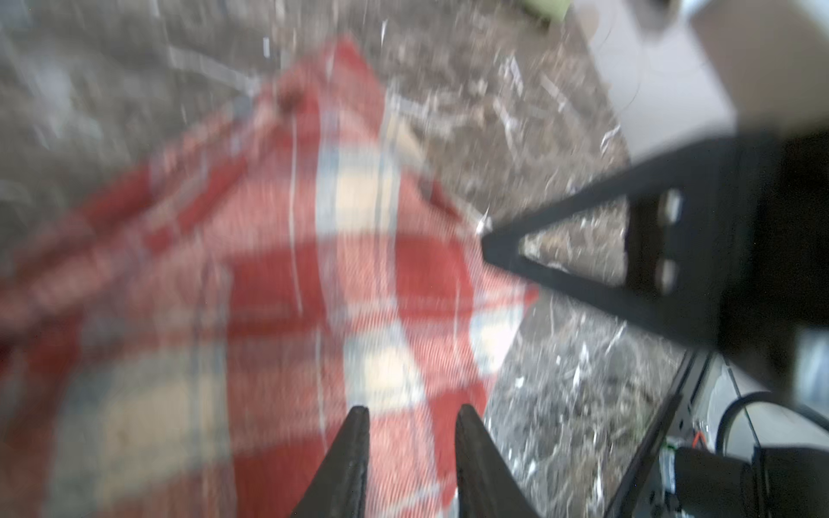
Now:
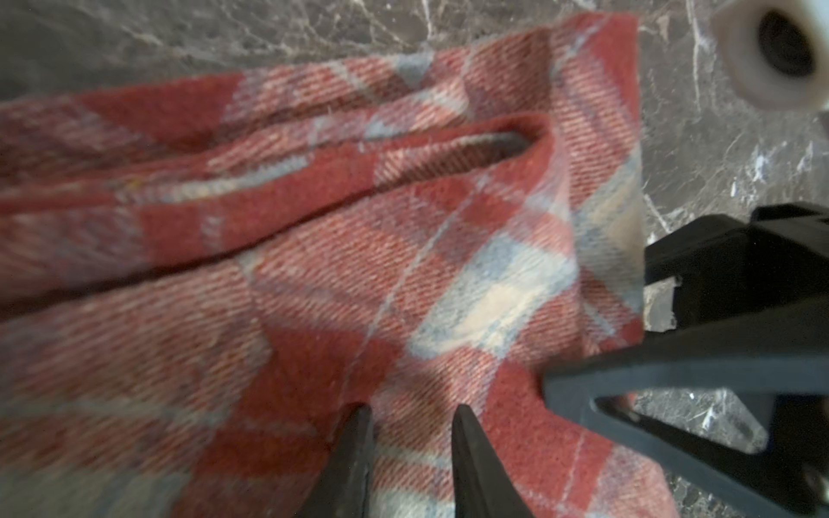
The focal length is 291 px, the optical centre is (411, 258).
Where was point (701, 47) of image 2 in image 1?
[511, 126]
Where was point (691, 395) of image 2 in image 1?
[557, 359]
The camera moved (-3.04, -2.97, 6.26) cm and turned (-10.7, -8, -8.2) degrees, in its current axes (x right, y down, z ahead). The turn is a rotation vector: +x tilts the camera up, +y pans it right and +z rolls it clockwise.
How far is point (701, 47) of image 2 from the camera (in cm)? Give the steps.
Match in image 1: (511, 126)
Lens distortion: small, but non-square pixels can throw off triangulation
Depth ≈ 19.9 cm
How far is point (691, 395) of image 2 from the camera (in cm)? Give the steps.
Match in image 1: (557, 359)
Lens distortion: small, but non-square pixels can throw off triangulation
Depth ≈ 20.1 cm
